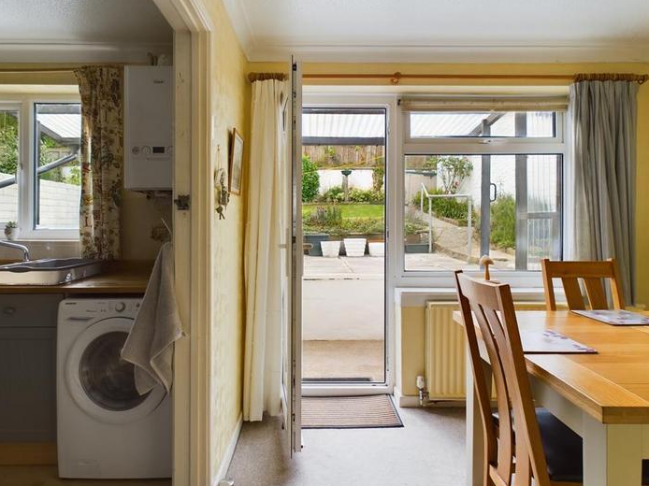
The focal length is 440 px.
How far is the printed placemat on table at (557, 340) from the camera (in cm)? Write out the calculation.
Edge pixels: (522, 347), (593, 348)
Real size ~ 25.8 cm
Size in the image = sqrt((593 - 522)**2 + (348 - 347)**2) = 71 px
Distance from the camera = focal length * real size / size in the image = 440 * 25.8 / 71 = 159.9 cm
